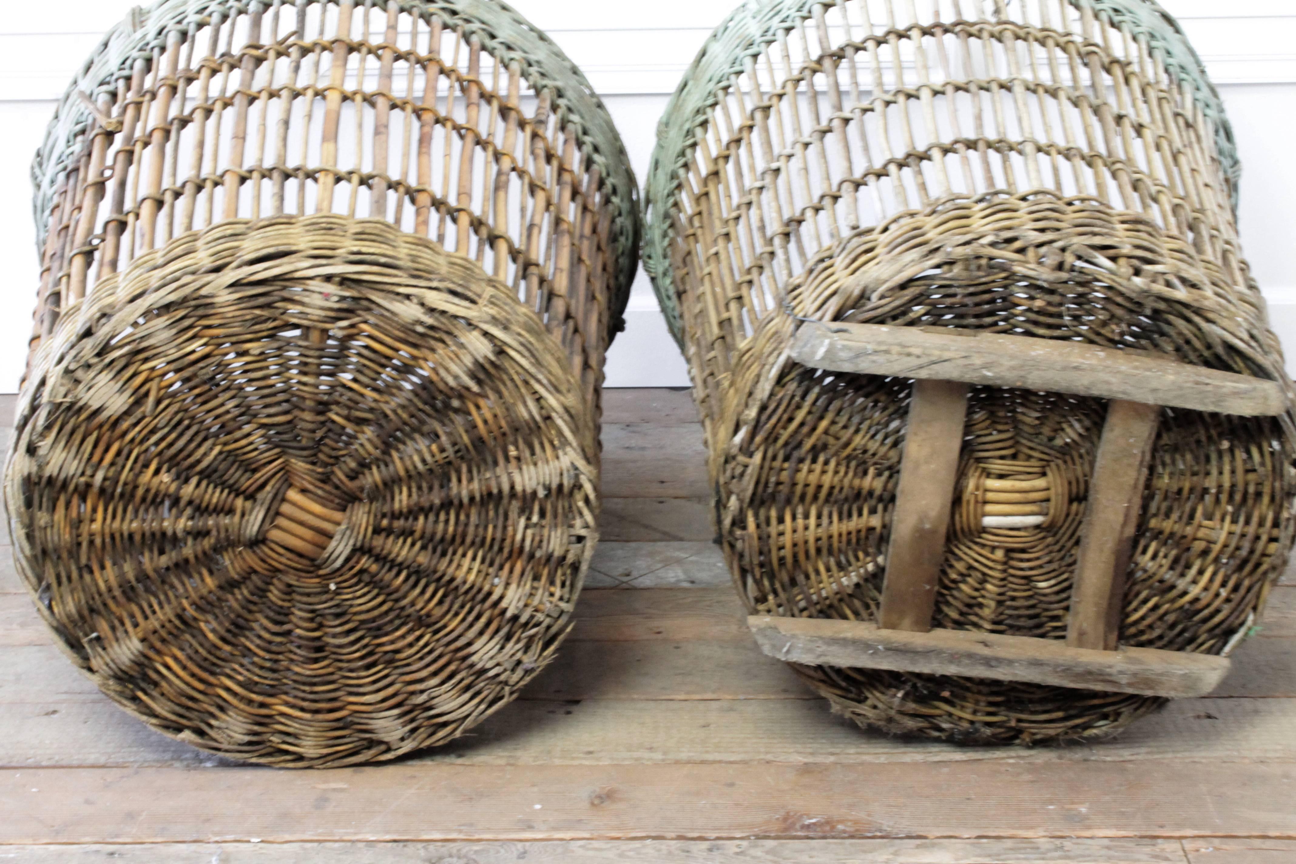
> What's the depth of the wooden crossbar slat near x=1033, y=368 in this frame, in metres? Round it.
1.4 m
> From this vantage point, how far off is point x=1175, y=510, in metres? Round it.
1.5 m
> Distance of point x=936, y=292 from the lens, in metres? Round it.
1.4 m
> What's the distance to point x=1125, y=638 from the camera position, in metres? Round it.
1.5 m
> Distance, the wooden crossbar slat near x=1033, y=368 to point x=1175, y=510, in metres? Round it.
0.2 m
